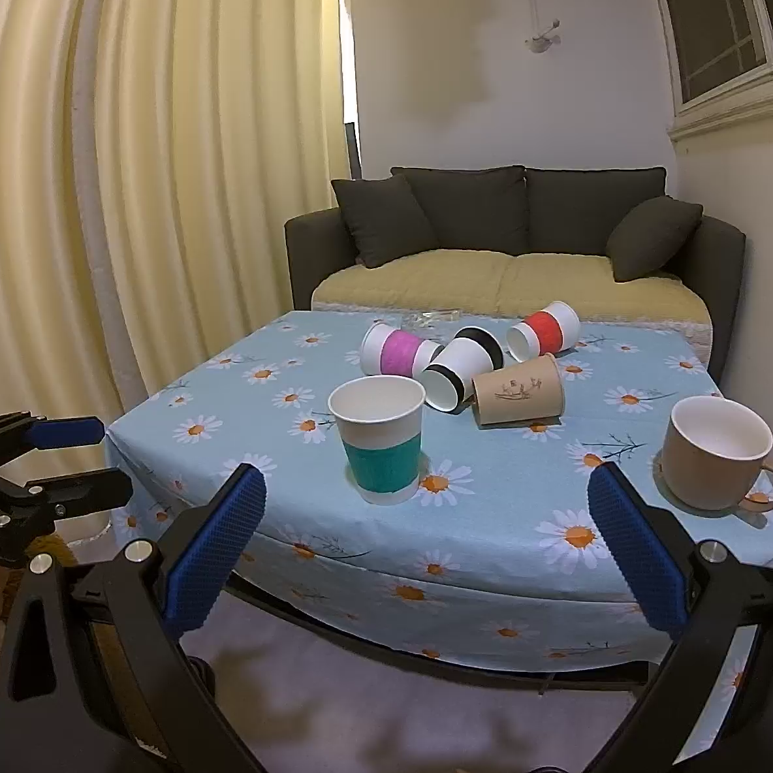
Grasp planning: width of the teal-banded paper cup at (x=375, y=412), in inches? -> 2.4 in
